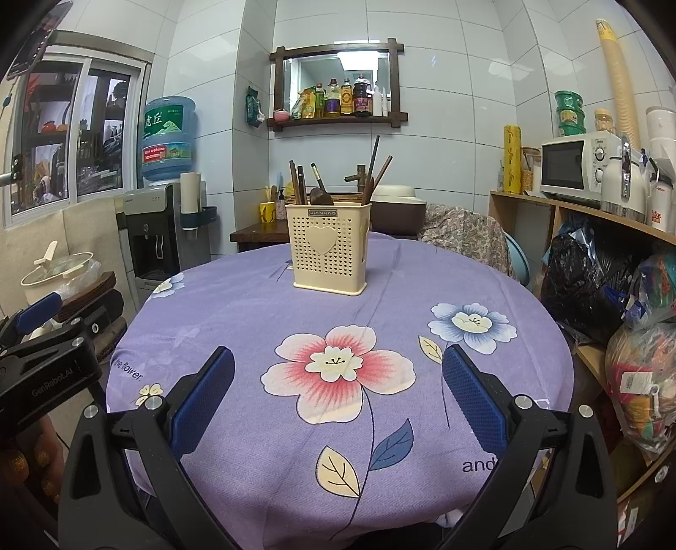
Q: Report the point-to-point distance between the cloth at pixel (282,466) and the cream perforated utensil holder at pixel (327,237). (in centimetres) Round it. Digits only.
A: 35
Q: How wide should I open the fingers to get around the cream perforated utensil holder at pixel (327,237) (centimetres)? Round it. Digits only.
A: 14
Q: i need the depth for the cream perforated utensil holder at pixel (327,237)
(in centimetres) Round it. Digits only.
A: 43
